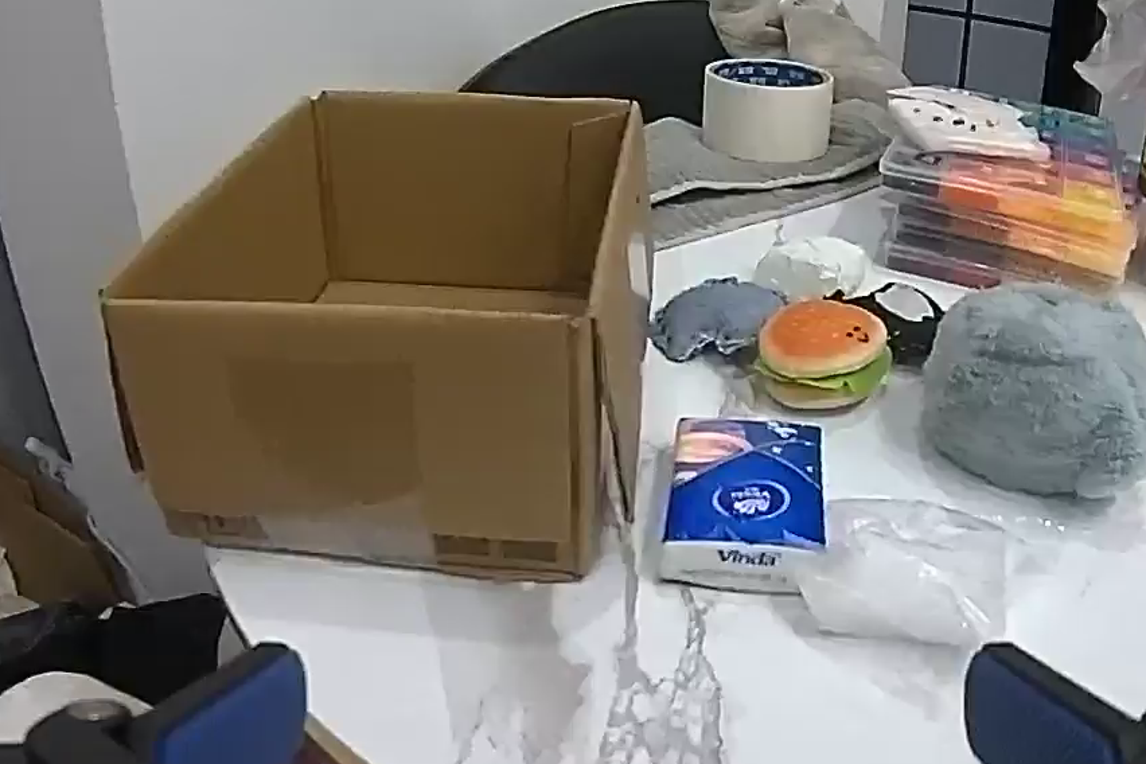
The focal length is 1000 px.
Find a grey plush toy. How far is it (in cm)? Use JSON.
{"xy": [1037, 385], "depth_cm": 32.2}
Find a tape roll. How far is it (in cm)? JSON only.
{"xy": [768, 112], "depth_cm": 60.2}
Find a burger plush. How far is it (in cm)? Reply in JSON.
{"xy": [821, 355], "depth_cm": 38.4}
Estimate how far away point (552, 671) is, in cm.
28.8
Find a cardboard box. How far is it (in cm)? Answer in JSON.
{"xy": [379, 349], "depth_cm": 26.8}
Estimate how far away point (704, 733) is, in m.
0.269
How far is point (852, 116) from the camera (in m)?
0.645
